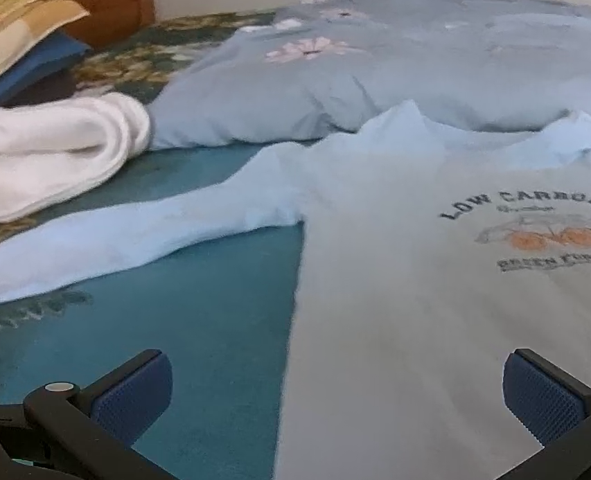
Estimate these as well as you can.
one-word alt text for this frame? Laundry
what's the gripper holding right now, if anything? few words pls Nothing, it's empty
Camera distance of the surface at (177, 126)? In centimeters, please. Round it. 54
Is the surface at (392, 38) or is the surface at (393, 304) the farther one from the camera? surface at (392, 38)
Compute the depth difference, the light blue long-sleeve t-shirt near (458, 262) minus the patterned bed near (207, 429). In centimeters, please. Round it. 9
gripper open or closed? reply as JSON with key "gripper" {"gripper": "open"}
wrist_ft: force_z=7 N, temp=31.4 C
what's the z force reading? The z force reads 7 N.
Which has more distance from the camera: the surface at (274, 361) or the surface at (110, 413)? surface at (274, 361)
